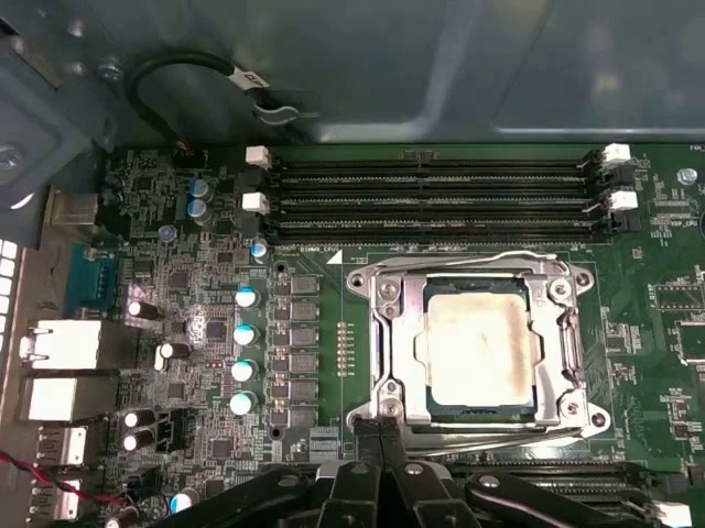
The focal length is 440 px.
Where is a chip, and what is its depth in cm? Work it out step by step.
Pixel: (304, 285)
Endpoints: (291, 285), (318, 285)
Span in pixels = 318 - 291 = 27 px
True span ≈ 1.1 cm
Distance = focal length × true span / span in pixels = 440 × 1.1 / 27 = 17.9 cm
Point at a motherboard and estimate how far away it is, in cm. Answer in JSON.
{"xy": [253, 259], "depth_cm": 18.5}
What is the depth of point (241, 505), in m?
0.095
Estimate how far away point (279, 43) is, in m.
0.140
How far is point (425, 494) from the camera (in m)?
0.098
